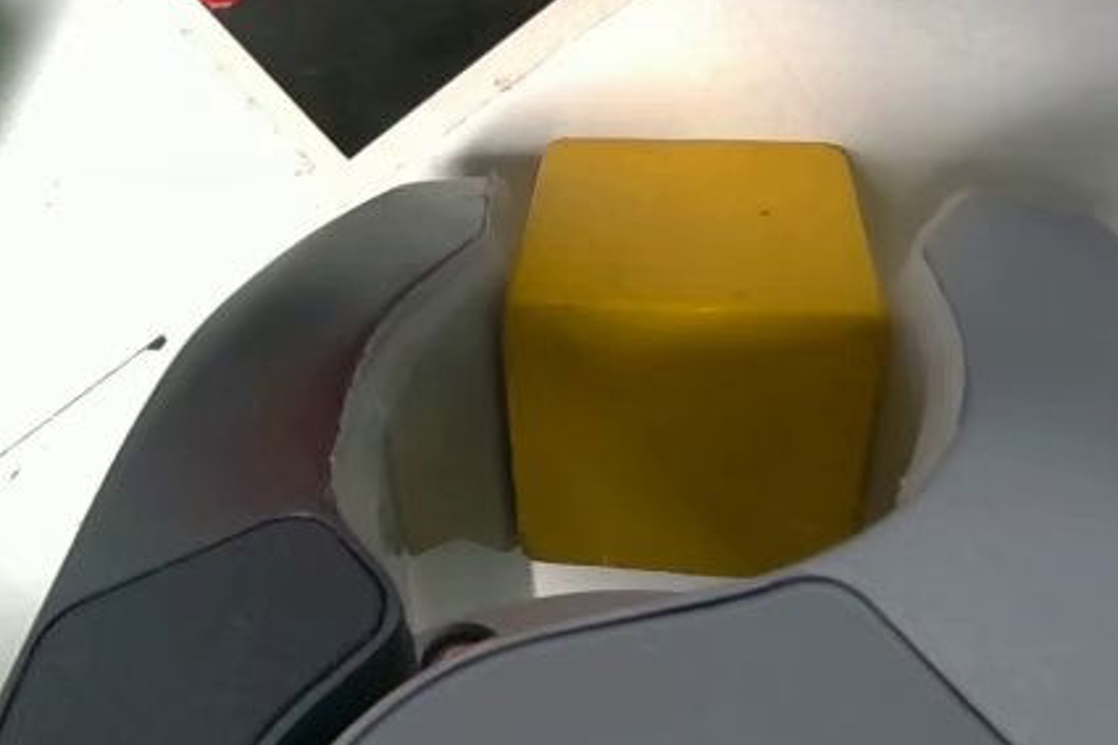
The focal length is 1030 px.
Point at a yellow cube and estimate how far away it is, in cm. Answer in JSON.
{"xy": [695, 309], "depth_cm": 10.5}
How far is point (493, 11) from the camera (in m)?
0.134
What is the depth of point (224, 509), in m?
0.077
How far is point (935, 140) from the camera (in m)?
0.133
